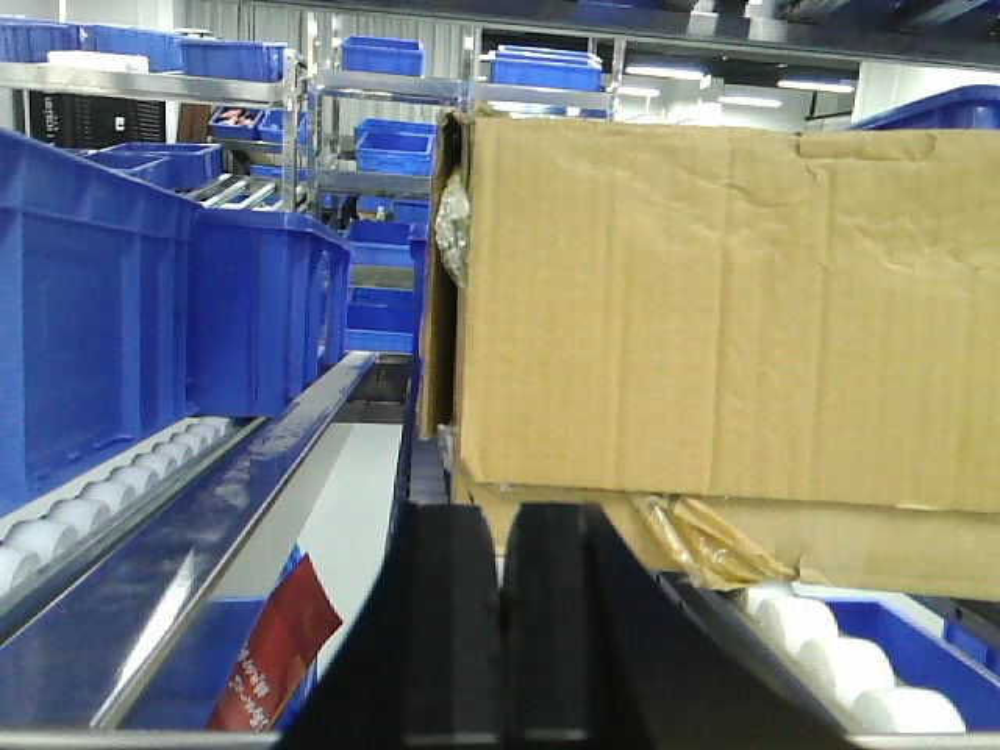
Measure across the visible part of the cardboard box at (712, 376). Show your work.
Real span ≈ 16.0 cm
Edge pixels: (709, 516), (720, 128)
Span in pixels = √((720 - 709)² + (516 - 128)²) = 388 px
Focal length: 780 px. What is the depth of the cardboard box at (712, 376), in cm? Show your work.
Depth = focal length × real span / span in pixels = 780 × 16.0 / 388 = 32.2 cm
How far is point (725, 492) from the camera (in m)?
0.322
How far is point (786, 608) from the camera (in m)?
0.310
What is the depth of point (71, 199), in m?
0.373
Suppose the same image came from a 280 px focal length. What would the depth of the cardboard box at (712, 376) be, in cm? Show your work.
Depth = focal length × real span / span in pixels = 280 × 16.0 / 388 = 11.5 cm
